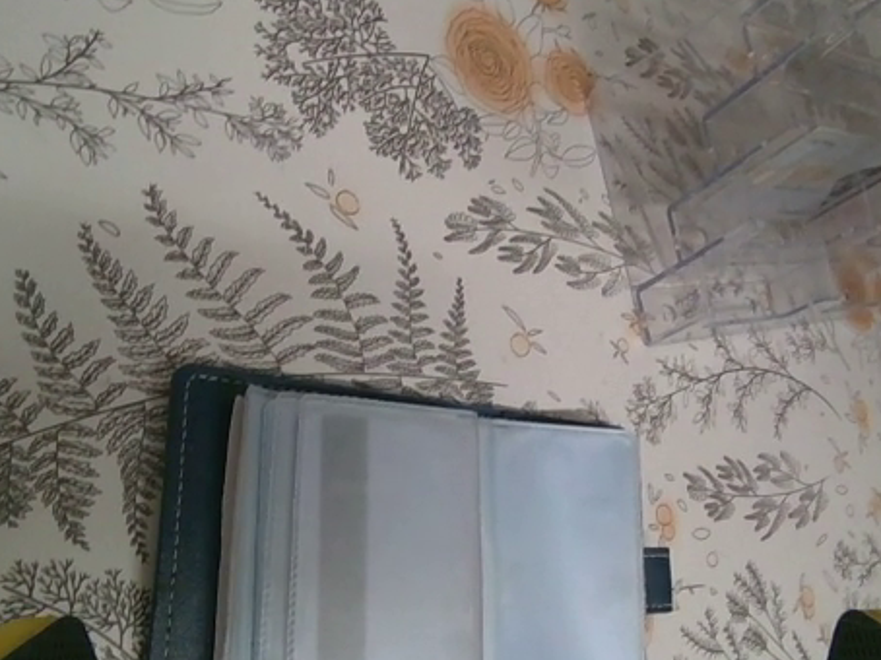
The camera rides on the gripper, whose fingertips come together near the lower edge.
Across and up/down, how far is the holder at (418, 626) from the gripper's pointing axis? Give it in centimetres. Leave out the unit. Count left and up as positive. (+0.9, -7.0)
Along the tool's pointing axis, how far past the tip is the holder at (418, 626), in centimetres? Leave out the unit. 7.5
